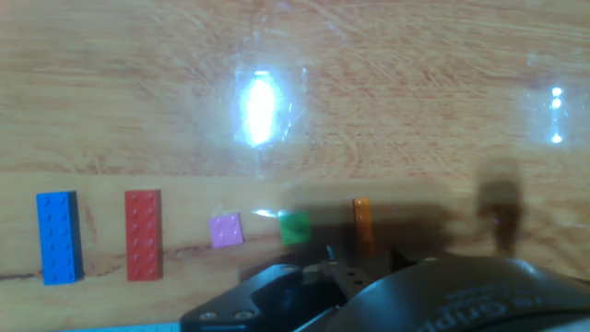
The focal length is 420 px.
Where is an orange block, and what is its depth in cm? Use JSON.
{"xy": [362, 224], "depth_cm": 23.6}
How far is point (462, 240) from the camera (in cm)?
24.2
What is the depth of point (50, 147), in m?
0.23
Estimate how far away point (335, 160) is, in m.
0.24
